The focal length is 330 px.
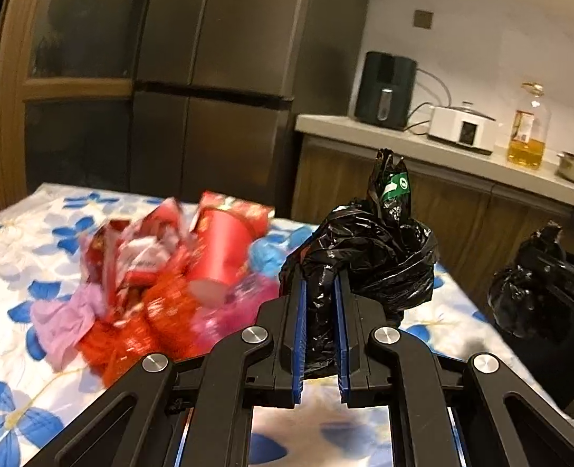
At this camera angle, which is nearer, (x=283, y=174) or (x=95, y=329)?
(x=95, y=329)

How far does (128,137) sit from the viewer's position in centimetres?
122.1

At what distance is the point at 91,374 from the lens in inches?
7.82

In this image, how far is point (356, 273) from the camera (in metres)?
0.124

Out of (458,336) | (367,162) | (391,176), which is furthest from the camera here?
(367,162)

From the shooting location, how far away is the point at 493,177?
76.6 cm

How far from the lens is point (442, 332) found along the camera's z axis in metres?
0.331

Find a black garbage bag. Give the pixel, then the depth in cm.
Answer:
(367,250), 12.6 cm

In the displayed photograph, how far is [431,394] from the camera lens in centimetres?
5.6

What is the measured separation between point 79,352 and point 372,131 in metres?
0.892

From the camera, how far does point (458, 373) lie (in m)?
0.068

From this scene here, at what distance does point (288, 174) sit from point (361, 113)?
41.6 centimetres

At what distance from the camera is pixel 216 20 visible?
0.853m

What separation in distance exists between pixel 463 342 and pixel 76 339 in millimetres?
386

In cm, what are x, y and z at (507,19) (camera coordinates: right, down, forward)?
(98.1, -94.3, 94.4)

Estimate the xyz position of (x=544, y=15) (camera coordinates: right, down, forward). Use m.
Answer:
(1.155, -0.963, 0.839)

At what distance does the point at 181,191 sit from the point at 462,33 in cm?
138.2

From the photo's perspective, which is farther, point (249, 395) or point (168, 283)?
point (168, 283)
